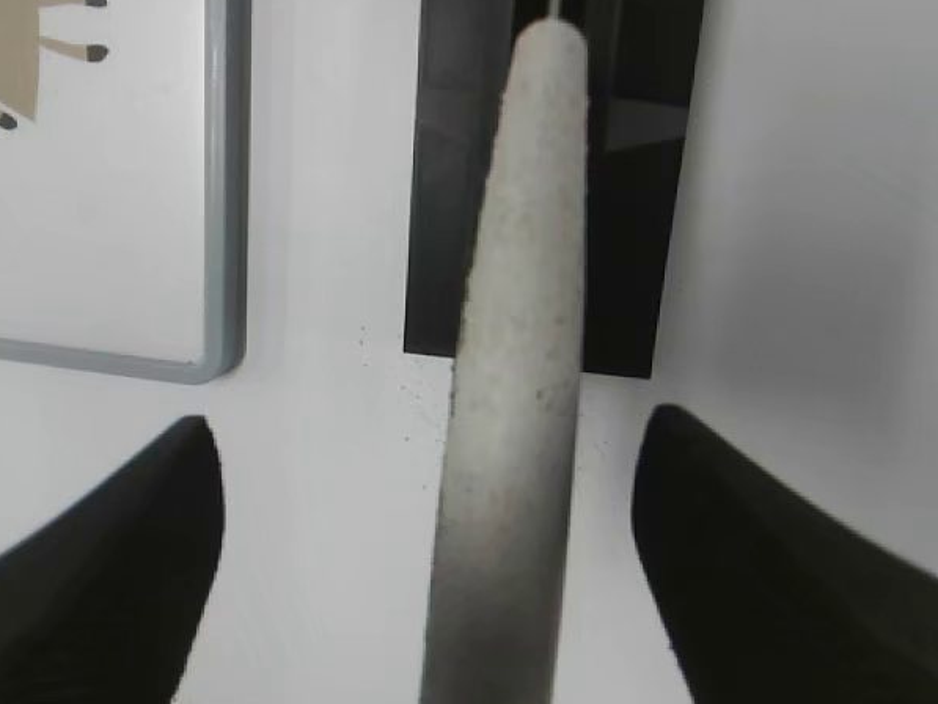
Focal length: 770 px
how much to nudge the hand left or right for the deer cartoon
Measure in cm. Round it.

Left by 13 centimetres.

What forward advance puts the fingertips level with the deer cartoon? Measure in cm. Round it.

Around 16 centimetres.

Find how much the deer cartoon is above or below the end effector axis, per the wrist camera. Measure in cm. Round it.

Up by 5 centimetres.

